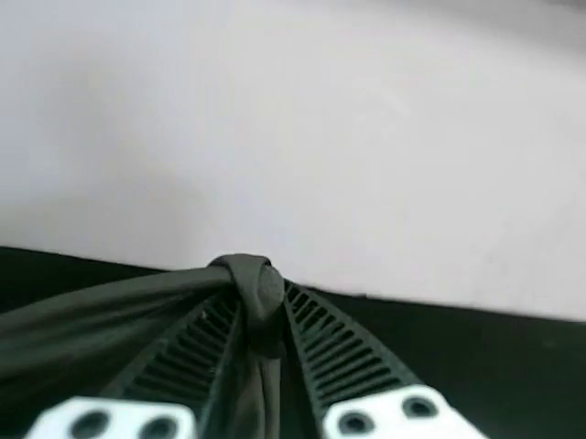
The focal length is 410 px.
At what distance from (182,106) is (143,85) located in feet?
0.07

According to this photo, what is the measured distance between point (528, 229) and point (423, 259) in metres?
0.07

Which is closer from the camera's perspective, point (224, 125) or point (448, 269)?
point (224, 125)

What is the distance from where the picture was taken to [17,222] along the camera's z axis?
27.9 cm

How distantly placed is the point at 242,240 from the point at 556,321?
0.28 meters

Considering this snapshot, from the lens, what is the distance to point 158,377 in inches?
3.40

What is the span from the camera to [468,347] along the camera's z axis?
316mm

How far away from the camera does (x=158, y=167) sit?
0.821ft

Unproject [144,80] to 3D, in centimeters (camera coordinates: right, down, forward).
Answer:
(-8.3, -7.1, 21.3)

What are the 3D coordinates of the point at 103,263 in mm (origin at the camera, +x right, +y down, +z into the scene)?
(-143, 31, 295)

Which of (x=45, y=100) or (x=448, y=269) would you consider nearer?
(x=45, y=100)

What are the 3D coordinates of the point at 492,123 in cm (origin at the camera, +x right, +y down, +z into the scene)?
(10.5, -5.4, 23.3)

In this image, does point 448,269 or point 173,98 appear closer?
point 173,98

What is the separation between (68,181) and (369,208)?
191 millimetres

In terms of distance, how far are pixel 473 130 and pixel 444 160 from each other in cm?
2.4

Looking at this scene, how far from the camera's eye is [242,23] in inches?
7.64

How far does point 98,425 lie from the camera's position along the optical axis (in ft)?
0.24

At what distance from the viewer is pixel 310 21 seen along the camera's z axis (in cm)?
19.4

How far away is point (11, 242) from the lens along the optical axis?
291mm

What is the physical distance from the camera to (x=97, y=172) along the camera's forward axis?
0.25 metres

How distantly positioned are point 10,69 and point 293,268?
8.22 inches
